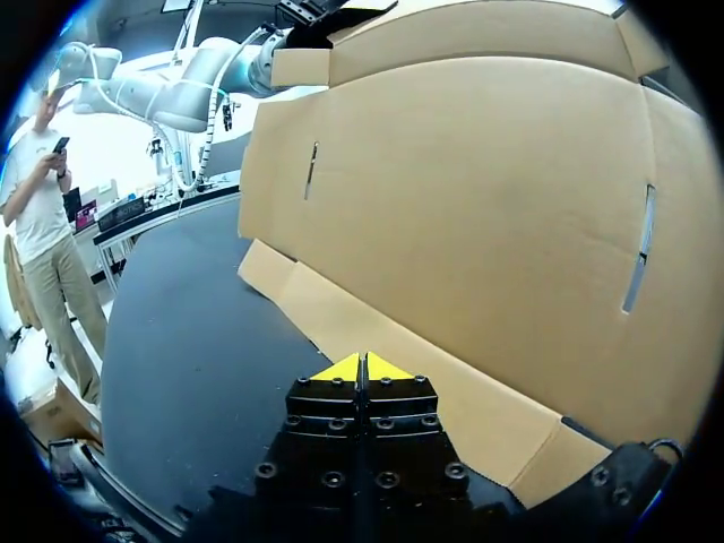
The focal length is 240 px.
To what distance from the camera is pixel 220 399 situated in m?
0.092

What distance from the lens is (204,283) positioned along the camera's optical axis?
7.56 inches

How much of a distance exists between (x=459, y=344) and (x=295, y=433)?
0.310ft

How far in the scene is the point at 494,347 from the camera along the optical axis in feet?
0.348

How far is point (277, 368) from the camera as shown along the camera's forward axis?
4.58 inches

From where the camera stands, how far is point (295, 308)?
0.165 meters

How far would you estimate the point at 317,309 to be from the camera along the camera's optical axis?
161 mm

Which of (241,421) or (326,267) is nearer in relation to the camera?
(241,421)

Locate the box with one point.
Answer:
(475, 194)

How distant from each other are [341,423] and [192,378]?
0.096 meters

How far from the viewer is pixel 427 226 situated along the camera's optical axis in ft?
0.417

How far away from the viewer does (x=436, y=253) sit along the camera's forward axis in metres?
0.125

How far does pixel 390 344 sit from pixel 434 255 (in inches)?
2.23

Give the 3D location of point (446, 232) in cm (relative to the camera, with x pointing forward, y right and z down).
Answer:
(12.0, 4.3, -2.1)

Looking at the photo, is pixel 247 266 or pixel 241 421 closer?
pixel 241 421

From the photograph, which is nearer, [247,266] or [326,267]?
[326,267]

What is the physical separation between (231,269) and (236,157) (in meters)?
2.964

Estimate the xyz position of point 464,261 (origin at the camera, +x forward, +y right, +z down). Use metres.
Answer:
(0.115, 0.051, -0.005)
